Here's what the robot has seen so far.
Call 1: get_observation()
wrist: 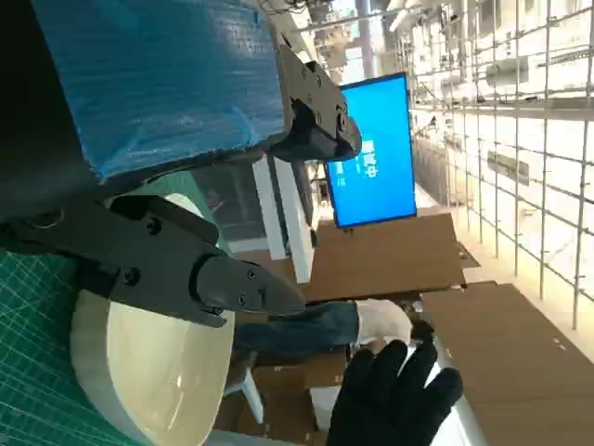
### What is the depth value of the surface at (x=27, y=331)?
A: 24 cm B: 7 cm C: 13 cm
A

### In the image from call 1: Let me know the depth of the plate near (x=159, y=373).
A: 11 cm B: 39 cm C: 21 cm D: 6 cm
B

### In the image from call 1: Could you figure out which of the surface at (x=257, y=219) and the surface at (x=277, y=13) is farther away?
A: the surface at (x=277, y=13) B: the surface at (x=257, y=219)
A

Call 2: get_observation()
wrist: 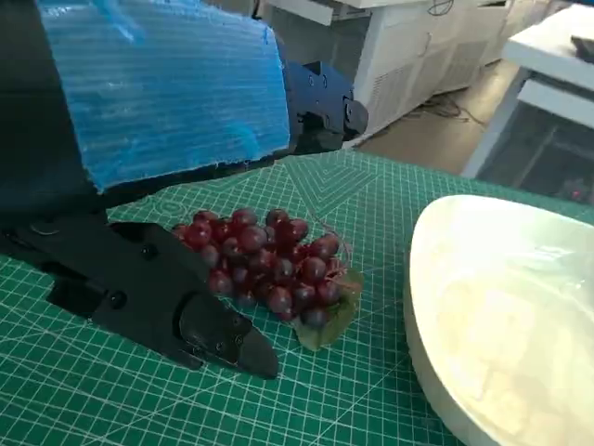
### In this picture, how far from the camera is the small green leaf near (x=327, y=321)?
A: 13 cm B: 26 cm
B

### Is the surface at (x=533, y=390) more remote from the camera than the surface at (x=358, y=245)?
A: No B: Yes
A

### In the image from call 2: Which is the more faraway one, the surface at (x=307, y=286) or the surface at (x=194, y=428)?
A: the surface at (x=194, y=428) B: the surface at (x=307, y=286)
B

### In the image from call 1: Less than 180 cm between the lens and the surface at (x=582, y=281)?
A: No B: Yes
A

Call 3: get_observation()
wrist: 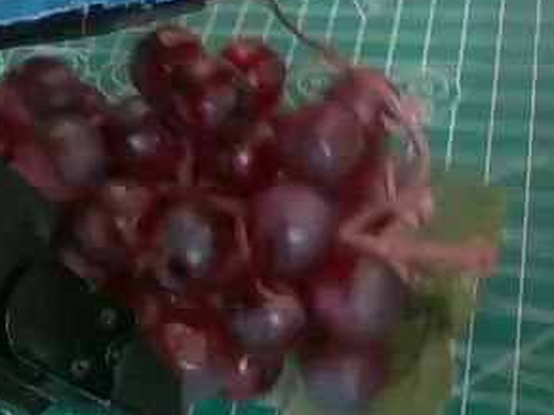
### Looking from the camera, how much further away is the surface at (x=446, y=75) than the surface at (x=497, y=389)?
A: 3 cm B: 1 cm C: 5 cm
C

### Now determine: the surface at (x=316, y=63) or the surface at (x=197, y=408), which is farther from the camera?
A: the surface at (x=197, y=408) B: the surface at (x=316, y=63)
B

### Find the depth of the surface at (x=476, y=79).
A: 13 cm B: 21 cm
B

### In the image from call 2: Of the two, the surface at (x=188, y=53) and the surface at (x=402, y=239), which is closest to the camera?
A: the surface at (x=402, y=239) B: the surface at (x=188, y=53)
B

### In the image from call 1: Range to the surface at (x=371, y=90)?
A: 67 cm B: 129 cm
B

